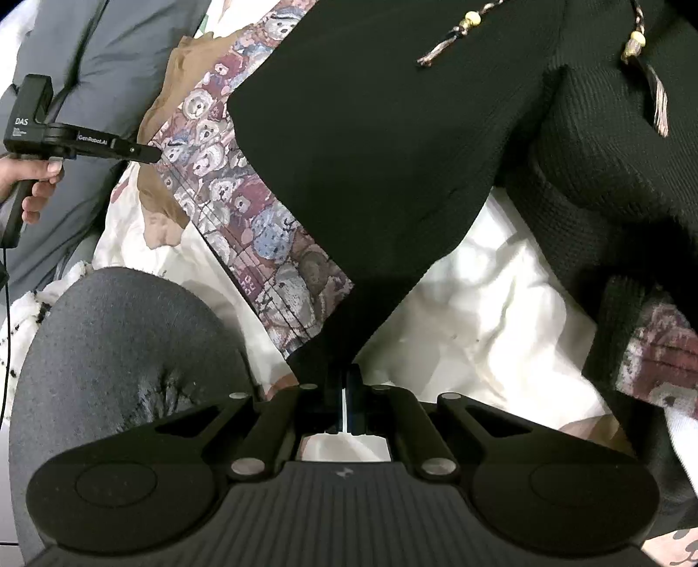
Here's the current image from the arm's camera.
The grey quilt @ x=113, y=66 lies at roughly 37.8 centimeters from the camera.
The surface at x=566, y=164 lies at roughly 10.3 centimeters from the camera.
The surface at x=557, y=365 lies at roughly 11.9 centimeters from the camera.
The surface at x=408, y=315 lies at roughly 16.0 centimeters from the camera.
The surface at x=468, y=493 lies at roughly 4.8 centimeters from the camera.
The surface at x=473, y=196 lies at roughly 13.9 centimeters from the camera.
Seen from the camera, the surface at x=439, y=183 lies at a depth of 14.9 centimeters.
The scene depth at the surface at x=97, y=174 is 49.8 centimeters.
